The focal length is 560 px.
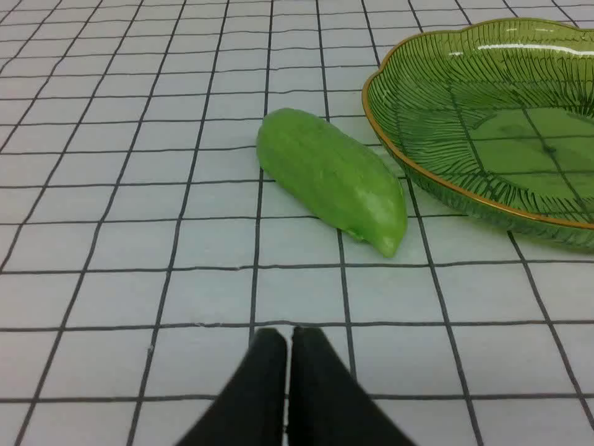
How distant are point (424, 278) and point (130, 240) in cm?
16.7

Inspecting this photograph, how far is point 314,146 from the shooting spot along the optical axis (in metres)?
0.318

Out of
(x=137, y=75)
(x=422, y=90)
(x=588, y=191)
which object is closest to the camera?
(x=588, y=191)

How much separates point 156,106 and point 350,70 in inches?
6.50

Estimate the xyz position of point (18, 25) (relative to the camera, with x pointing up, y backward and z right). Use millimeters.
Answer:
(200, -563, -283)

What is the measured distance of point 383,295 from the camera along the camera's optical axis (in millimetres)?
287

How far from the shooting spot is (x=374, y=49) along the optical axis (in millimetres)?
508

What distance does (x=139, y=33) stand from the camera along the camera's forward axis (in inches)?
21.47

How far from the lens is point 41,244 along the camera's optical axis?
0.319 m

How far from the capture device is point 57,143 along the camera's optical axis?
0.399 metres

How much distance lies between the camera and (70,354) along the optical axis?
0.262 metres

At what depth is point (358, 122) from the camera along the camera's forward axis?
414 millimetres

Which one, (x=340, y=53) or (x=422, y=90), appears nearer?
(x=422, y=90)

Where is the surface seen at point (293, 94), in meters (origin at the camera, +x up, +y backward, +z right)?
(0.103, -0.449, -0.003)

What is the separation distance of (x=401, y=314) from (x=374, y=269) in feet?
0.108

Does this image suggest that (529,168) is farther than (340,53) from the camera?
No

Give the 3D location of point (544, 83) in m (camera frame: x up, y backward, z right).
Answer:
(0.105, -0.433, 0.187)

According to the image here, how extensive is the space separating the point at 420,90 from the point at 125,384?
29.9cm

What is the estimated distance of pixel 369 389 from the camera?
246 millimetres

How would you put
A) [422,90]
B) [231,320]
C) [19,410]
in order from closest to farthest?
[19,410], [231,320], [422,90]

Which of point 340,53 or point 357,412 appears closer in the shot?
point 357,412

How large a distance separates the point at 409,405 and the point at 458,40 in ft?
0.990

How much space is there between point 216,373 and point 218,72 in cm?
30.2
